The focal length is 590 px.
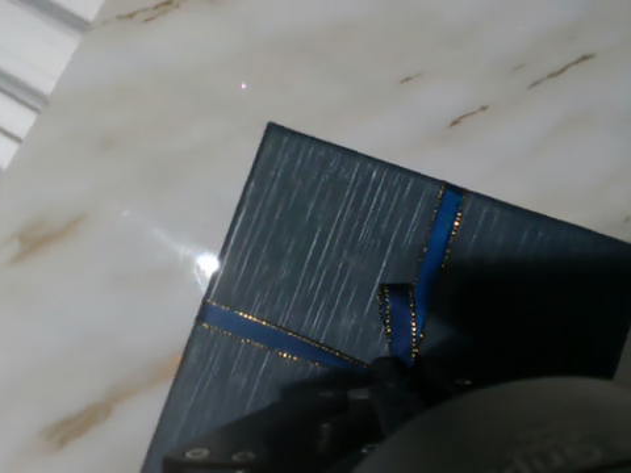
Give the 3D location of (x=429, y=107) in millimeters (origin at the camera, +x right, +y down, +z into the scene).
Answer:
(59, -68, 313)

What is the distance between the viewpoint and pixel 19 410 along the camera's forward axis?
0.993 ft

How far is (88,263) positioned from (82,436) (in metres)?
0.088

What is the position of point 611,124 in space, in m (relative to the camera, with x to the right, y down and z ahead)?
(0.152, -0.058, 0.311)

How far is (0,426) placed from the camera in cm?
30.2

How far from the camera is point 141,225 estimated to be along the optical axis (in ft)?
1.015

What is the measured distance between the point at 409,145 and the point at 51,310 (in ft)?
0.672

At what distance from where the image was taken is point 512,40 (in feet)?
1.032

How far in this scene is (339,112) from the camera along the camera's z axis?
1.027 feet

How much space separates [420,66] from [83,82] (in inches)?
7.03

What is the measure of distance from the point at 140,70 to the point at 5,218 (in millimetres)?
105

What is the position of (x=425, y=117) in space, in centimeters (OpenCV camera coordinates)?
(5.7, -6.2, 31.2)

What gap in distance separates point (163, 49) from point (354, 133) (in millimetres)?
111

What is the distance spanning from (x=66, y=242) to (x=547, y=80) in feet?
0.867

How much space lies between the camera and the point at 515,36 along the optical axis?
0.315 m

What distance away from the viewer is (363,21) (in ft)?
1.038

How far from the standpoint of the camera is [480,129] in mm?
311

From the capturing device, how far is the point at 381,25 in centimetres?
31.6
